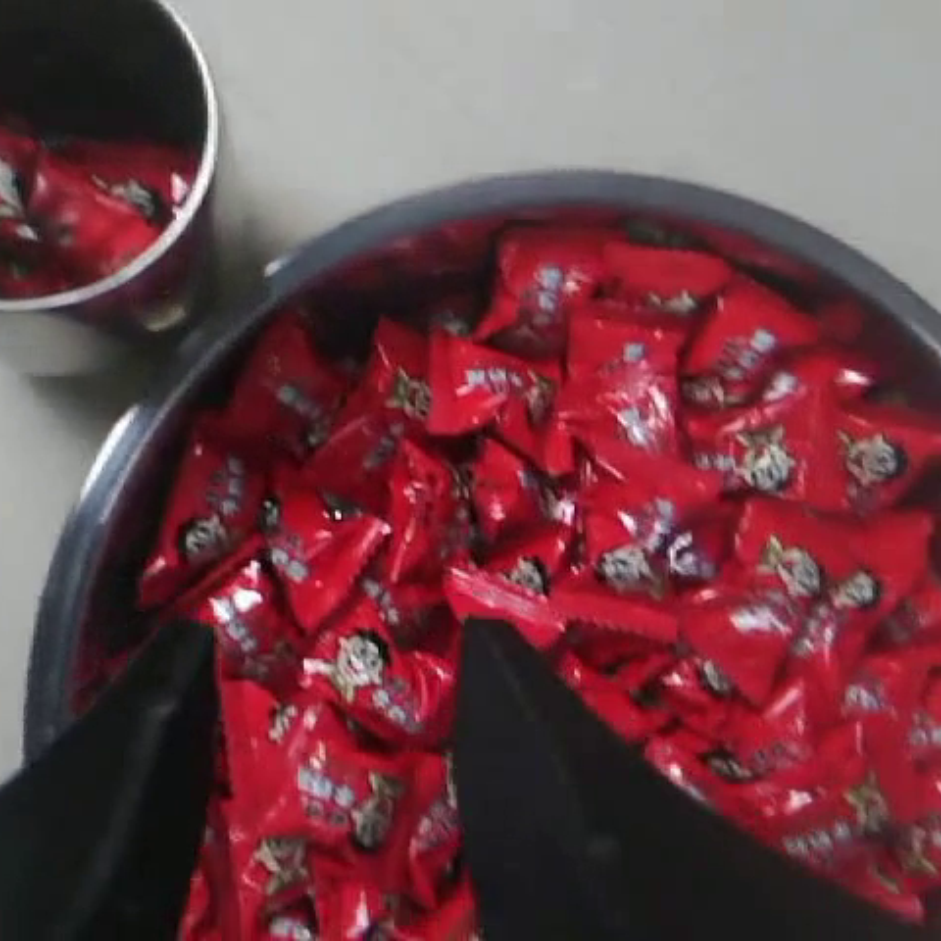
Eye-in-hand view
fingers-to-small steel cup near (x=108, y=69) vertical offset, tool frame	Up by 71 millimetres.
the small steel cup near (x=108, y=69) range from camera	197 millimetres.
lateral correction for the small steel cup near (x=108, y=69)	Left.
